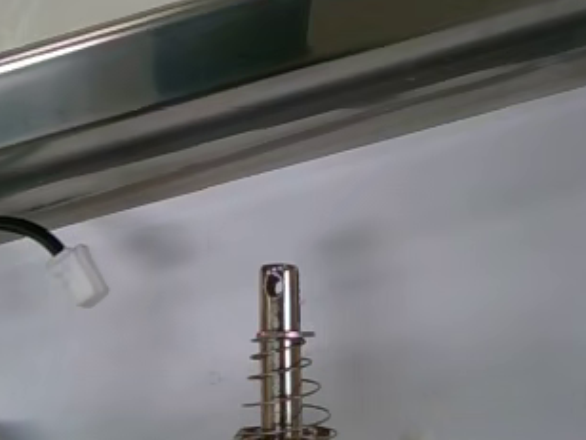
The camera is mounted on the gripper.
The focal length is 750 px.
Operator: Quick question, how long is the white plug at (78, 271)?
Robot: 10 mm
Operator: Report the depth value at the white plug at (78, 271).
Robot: 125 mm
